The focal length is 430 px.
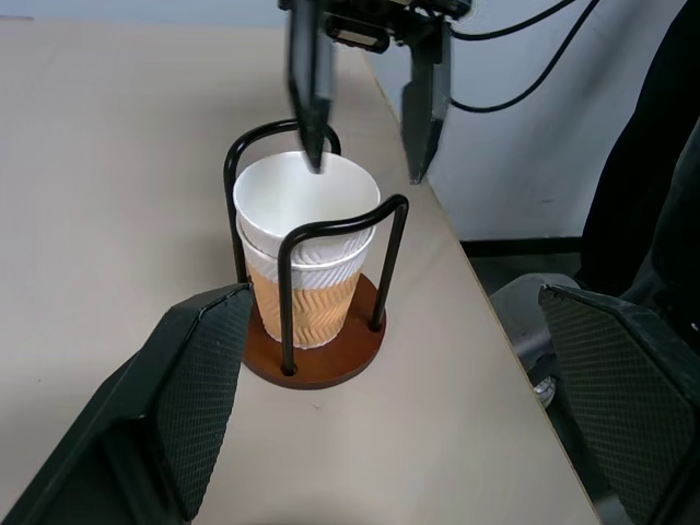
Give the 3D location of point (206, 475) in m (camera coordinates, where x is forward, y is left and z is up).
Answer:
(0.075, 0.025, -0.037)

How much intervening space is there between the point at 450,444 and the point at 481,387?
0.045 metres

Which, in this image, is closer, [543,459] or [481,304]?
[543,459]

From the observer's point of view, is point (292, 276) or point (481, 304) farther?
point (481, 304)

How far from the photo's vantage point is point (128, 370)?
0.065 m

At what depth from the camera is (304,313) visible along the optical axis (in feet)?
0.784

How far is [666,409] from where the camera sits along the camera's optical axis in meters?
0.064

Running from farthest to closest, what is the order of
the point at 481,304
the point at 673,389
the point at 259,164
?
the point at 481,304, the point at 259,164, the point at 673,389

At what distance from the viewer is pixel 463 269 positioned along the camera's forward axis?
1.132ft

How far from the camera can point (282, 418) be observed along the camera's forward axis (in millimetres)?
247

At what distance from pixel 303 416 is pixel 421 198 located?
0.237m

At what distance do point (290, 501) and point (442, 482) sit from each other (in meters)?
0.081

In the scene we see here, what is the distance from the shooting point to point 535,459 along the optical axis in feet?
0.795

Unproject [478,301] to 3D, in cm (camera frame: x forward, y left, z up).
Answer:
(32.3, -9.6, -2.8)

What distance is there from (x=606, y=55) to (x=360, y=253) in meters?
0.984

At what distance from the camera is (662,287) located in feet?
1.109

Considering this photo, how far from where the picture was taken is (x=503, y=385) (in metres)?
0.275
